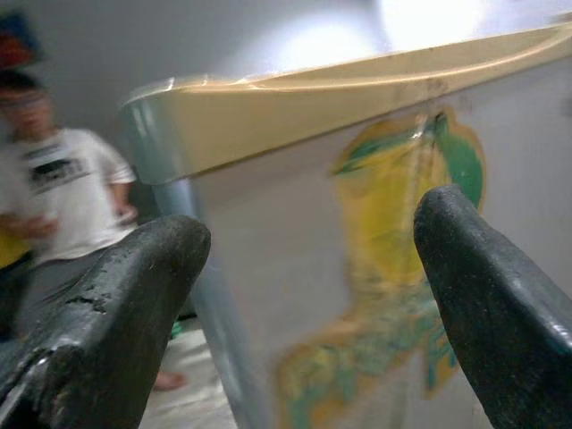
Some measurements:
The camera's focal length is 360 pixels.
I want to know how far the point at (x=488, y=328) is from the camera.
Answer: roughly 2.7 in
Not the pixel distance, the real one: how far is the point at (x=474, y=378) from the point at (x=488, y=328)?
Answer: roughly 0.4 in
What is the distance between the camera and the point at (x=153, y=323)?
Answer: roughly 2.8 in
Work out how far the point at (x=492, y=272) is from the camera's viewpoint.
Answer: roughly 2.6 in
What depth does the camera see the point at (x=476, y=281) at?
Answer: roughly 2.8 in
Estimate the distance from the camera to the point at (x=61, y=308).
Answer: roughly 2.4 in
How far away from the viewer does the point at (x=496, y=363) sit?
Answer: roughly 2.6 in
